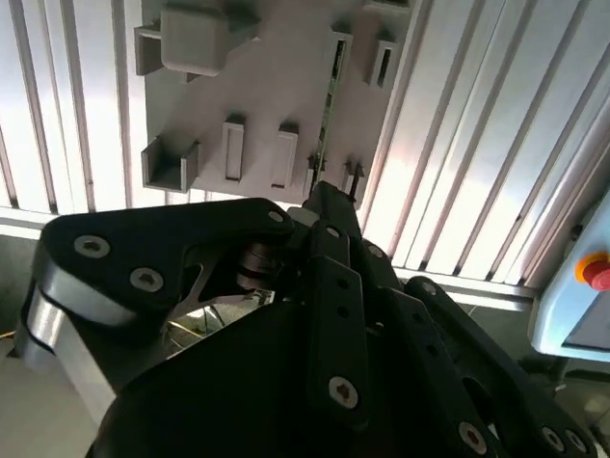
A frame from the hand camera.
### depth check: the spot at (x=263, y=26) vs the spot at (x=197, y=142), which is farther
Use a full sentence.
For the spot at (x=263, y=26) versus the spot at (x=197, y=142), the deeper object is the spot at (x=197, y=142).

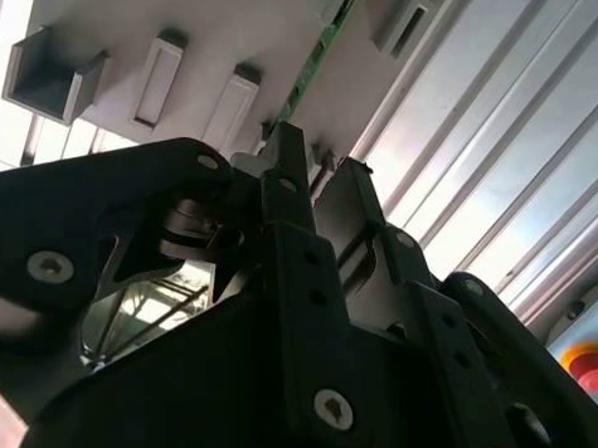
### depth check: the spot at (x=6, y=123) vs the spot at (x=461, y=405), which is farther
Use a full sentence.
For the spot at (x=6, y=123) versus the spot at (x=461, y=405), the deeper object is the spot at (x=6, y=123).

